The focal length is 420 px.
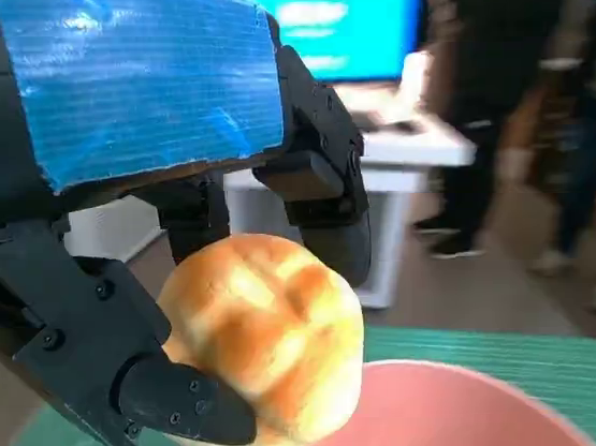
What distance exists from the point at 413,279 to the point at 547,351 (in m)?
1.47

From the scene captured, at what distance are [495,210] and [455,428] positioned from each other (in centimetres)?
269.0

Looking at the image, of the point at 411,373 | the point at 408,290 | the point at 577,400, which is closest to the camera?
the point at 411,373

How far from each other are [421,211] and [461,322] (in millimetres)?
989

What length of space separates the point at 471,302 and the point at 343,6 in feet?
4.35

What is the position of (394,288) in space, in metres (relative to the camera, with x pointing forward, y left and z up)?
(1.825, -0.415, -0.285)

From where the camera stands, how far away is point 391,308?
1699 millimetres

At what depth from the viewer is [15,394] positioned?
4.097ft

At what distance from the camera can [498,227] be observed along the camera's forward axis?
8.162 feet

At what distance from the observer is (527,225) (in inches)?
99.99

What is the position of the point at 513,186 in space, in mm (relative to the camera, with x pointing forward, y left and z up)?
(3167, -1598, 274)

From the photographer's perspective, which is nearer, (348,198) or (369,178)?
(348,198)

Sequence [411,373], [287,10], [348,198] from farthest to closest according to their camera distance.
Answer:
[287,10]
[411,373]
[348,198]

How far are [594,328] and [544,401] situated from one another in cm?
158.3

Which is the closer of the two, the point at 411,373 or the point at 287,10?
the point at 411,373

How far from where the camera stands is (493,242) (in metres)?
2.31

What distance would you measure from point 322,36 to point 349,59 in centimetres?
8.2

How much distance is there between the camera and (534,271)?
205.4 centimetres

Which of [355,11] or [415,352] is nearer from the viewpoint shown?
[415,352]

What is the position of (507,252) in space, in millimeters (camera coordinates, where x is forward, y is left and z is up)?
(2214, -1085, -154)

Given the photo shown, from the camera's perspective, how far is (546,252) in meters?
2.17

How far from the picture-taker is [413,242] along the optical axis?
7.364 feet

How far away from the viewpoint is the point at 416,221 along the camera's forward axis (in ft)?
7.84
